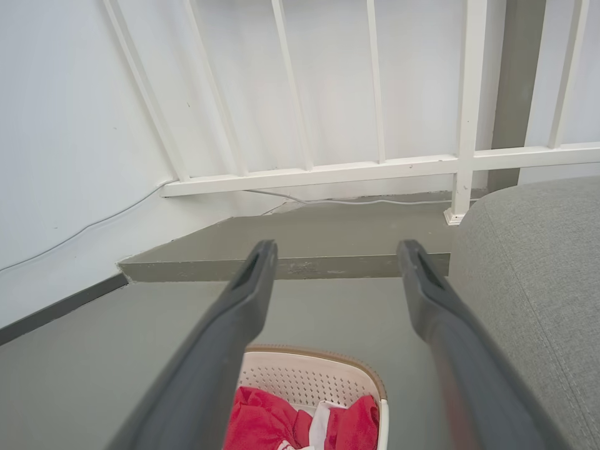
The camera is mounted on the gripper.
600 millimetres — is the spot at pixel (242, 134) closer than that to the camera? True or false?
False
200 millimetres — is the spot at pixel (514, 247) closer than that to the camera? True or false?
False
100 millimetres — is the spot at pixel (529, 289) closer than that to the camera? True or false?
False
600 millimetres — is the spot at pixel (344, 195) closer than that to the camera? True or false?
False
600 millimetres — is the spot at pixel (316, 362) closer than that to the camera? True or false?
True
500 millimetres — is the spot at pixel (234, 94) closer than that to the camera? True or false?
False
